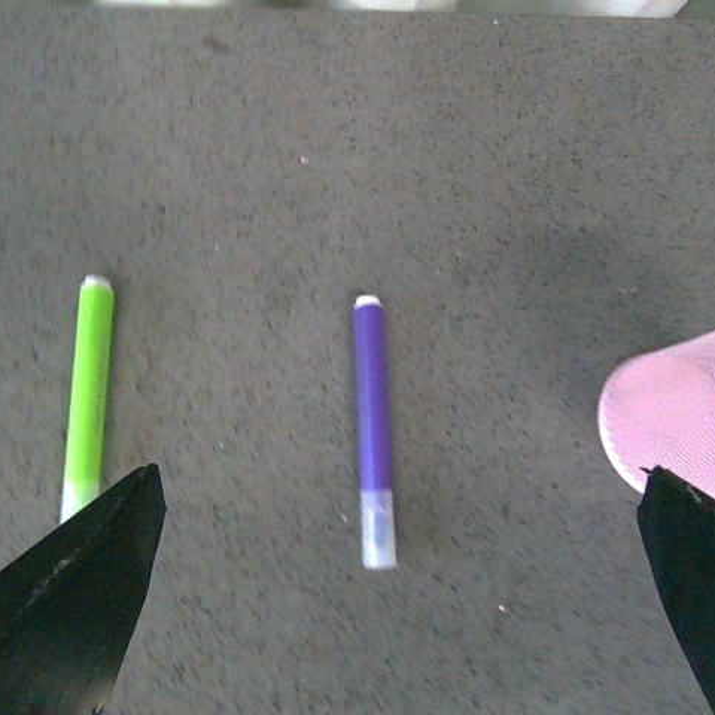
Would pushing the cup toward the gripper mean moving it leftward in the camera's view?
yes
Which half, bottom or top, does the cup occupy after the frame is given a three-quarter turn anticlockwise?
bottom
